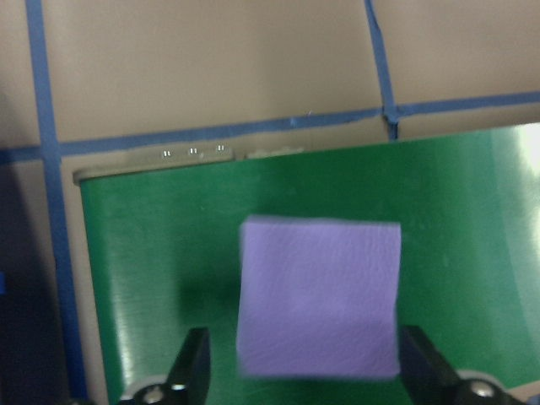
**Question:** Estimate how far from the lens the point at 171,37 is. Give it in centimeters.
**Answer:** About 28.9 centimeters from the camera.

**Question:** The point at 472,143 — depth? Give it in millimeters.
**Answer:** Its depth is about 248 millimeters.

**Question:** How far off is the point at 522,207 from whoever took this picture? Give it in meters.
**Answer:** Maybe 0.250 meters.

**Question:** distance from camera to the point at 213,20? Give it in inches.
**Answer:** The camera is 11.7 inches from the point at 213,20.

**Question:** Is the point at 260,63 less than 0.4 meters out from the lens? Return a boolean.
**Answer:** true

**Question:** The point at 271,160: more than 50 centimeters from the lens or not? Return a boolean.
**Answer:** false

